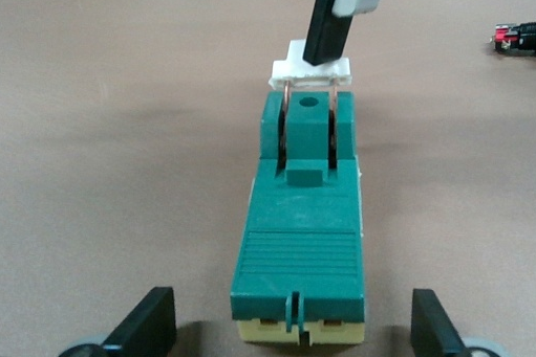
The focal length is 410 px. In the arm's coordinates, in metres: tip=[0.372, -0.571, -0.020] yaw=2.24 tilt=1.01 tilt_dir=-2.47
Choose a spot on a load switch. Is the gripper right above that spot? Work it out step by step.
Load switch: at (299, 230)
Where the gripper would land: (292, 313)
Error right in the picture ≈ 0.005 m
Error up in the picture ≈ 0.009 m
Picture right, in the arm's axes = (cos(yaw), sin(yaw)) = (cos(2.24), sin(2.24)) = (-0.620, 0.784)
Picture up, in the arm's axes = (-sin(yaw), cos(yaw)) = (-0.784, -0.620)
Move = error right × picture right + error up × picture up = 0.005 × (-0.620, 0.784) + 0.009 × (-0.784, -0.620) = (-0.010, -0.002) m
Target = tip + move = (0.372, -0.571) + (-0.010, -0.002) = (0.362, -0.573) m
Distance to move = √((-0.010)² + (-0.002)²) = 0.010 m
Lined up (within 0.02 m)? 0.010 < 0.02, so yes
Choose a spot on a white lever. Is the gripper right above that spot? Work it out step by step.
White lever: at (309, 66)
Where the gripper would land: (292, 313)
Error right in the picture ≈ 0.008 m
Error up in the picture ≈ 0.101 m
Picture right, in the arm's axes = (cos(yaw), sin(yaw)) = (cos(2.24), sin(2.24)) = (-0.620, 0.784)
Picture up, in the arm's axes = (-sin(yaw), cos(yaw)) = (-0.784, -0.620)
Move = error right × picture right + error up × picture up = 0.008 × (-0.620, 0.784) + 0.101 × (-0.784, -0.620) = (-0.084, -0.056) m
Target = tip + move = (0.372, -0.571) + (-0.084, -0.056) = (0.288, -0.627) m
Distance to move = √((-0.084)² + (-0.056)²) = 0.101 m
Lined up (within 0.02 m)? 0.101 ≥ 0.02, so no
